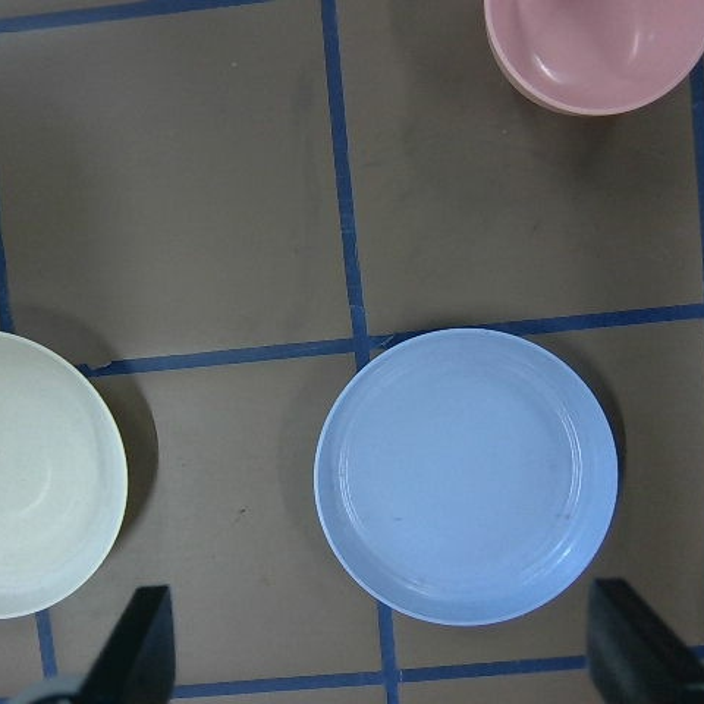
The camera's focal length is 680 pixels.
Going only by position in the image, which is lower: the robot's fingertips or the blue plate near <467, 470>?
The robot's fingertips

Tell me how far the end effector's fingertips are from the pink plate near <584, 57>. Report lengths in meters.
Approx. 0.409 m

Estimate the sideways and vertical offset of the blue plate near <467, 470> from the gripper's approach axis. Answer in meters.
Right by 0.084 m; down by 0.057 m

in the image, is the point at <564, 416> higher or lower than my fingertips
Higher

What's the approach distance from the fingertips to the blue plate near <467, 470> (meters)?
Approx. 0.305 m

